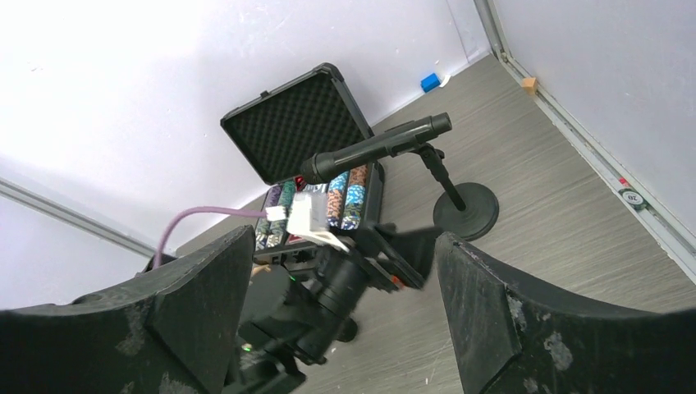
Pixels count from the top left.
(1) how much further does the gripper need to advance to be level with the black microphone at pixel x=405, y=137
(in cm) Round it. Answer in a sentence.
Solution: Projected onto the approach axis, the distance from the fingertips to the black microphone at pixel x=405, y=137 comes to 28 cm.
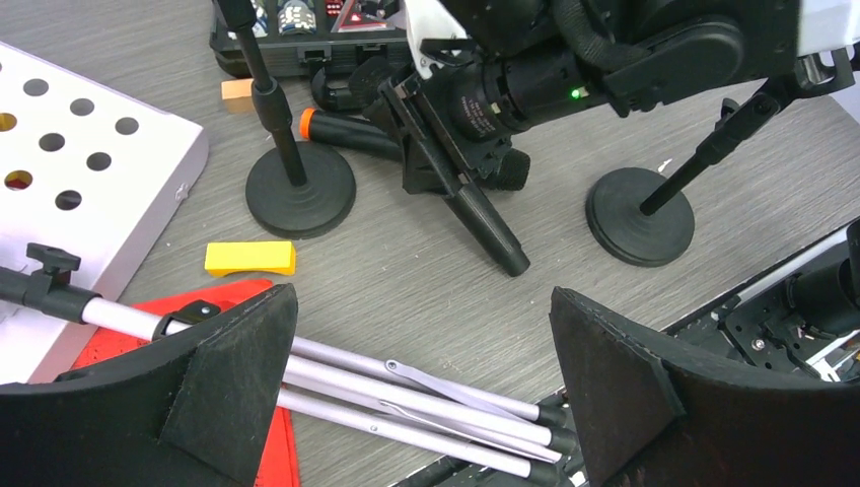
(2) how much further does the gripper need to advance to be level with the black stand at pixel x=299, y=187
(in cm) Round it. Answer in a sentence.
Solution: Projected onto the approach axis, the distance from the fingertips to the black stand at pixel x=299, y=187 comes to 24 cm.
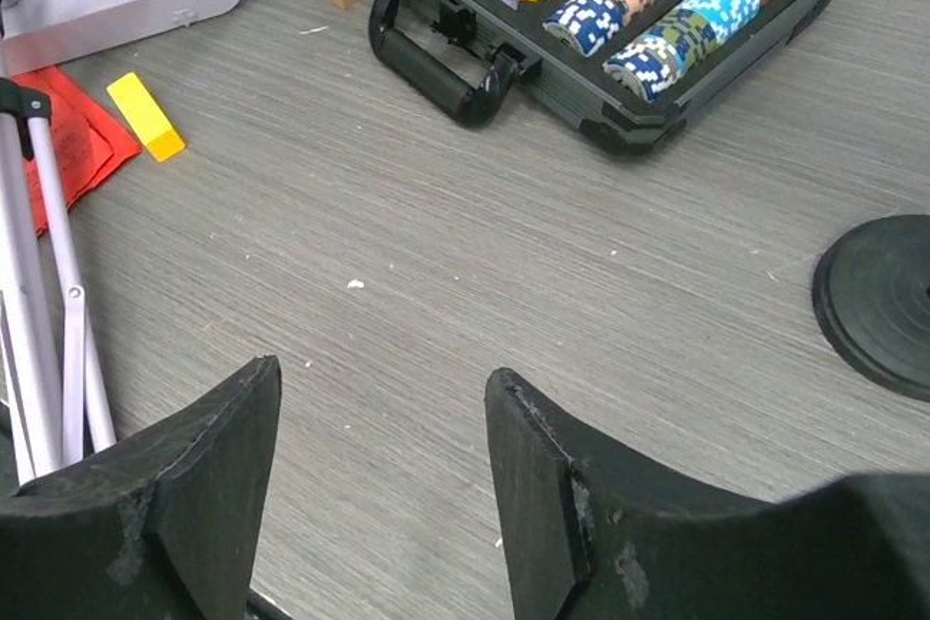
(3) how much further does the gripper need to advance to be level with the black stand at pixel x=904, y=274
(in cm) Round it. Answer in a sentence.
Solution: Projected onto the approach axis, the distance from the fingertips to the black stand at pixel x=904, y=274 comes to 16 cm.
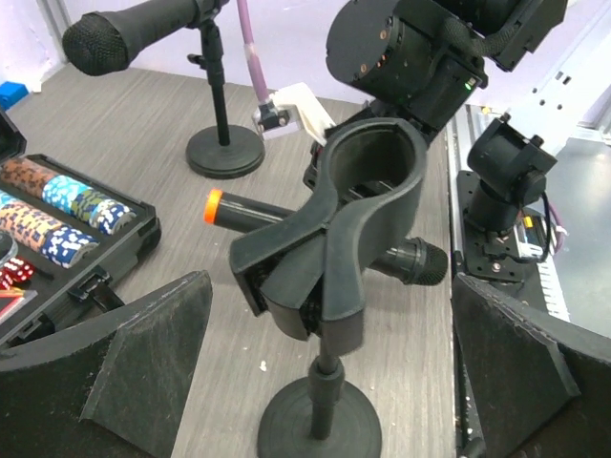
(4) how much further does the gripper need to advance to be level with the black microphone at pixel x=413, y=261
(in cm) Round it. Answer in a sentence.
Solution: Projected onto the approach axis, the distance from the fingertips to the black microphone at pixel x=413, y=261 comes to 16 cm.
